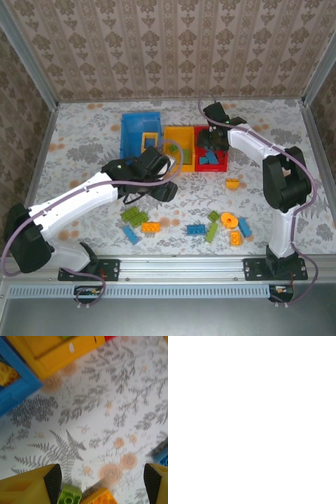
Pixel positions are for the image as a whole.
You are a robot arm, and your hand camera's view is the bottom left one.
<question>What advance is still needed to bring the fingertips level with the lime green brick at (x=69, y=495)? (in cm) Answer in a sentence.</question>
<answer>Along the tool axis, the lime green brick at (x=69, y=495) sits beyond the tool tip by 7.2 cm.</answer>
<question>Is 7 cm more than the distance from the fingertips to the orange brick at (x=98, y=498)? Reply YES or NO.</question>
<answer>NO</answer>
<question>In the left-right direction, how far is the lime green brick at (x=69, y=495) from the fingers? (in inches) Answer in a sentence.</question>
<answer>I need to move sideways to line up with the lime green brick at (x=69, y=495), and the move is 2.0 in to the left.</answer>
